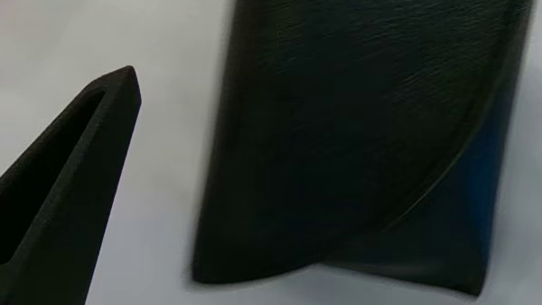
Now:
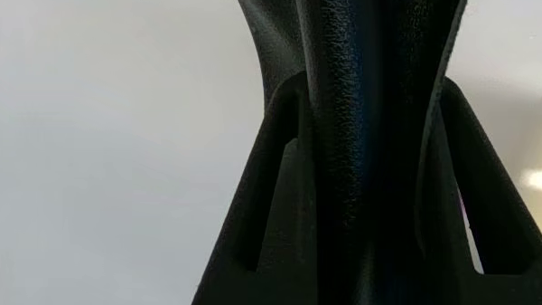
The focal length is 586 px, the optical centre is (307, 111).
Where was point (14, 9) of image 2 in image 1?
out of view
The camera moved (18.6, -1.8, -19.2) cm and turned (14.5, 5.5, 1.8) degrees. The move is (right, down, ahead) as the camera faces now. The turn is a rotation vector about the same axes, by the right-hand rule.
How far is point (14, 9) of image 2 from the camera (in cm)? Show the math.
Match in image 1: out of view, so can't triangulate
Depth ≈ 45.6 cm
